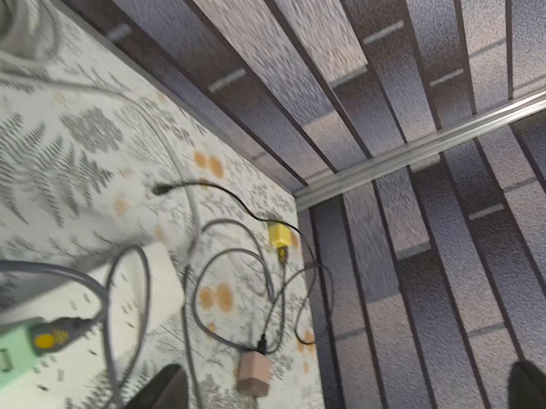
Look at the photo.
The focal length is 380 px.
Prompt: Estimate the distance between the camera and the point at (66, 250).
Response: Approximately 0.392m

Prompt: Which sits further from the lens, the point at (306, 399) or the point at (0, 70)?
Response: The point at (306, 399)

Prompt: Is the point at (400, 358) nearer the camera than the point at (50, 65), or is it the reverse?
Response: The point at (50, 65)

Prompt: Range to the point at (109, 228)?
Response: Approximately 0.439m

Prompt: Depth to the point at (13, 70), please.
Response: Approximately 0.396m

